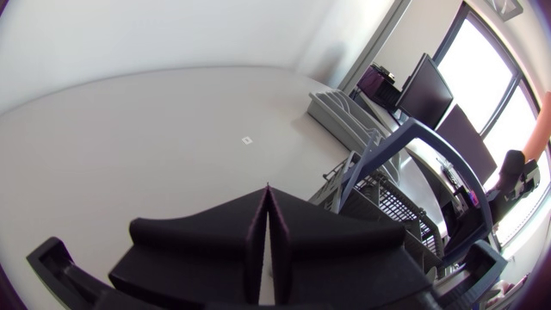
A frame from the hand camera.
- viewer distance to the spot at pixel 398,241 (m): 0.037
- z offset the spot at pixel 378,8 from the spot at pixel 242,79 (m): 0.535
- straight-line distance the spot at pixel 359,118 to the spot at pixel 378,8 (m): 1.122
